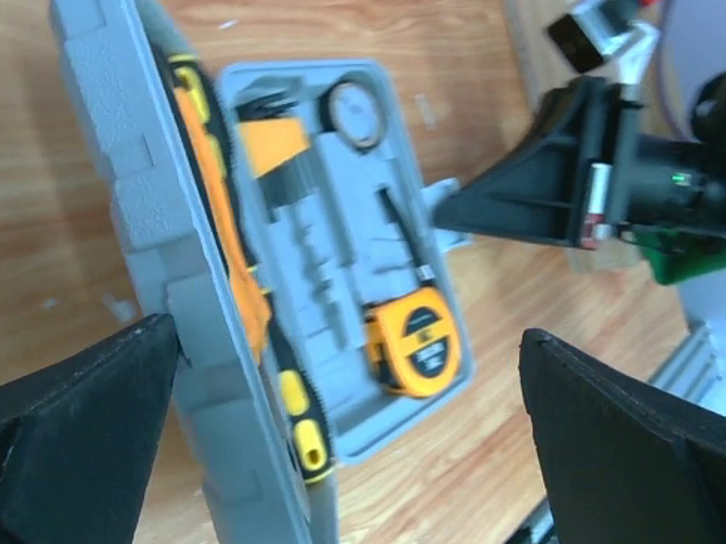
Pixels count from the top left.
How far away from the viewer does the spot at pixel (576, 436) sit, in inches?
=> About 4.3 inches from the camera.
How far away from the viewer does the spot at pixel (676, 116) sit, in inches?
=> About 24.9 inches from the camera.
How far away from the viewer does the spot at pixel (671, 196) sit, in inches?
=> About 13.7 inches from the camera.
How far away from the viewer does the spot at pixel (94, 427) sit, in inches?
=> About 4.0 inches from the camera.
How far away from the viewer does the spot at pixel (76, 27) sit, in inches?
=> About 5.3 inches from the camera.
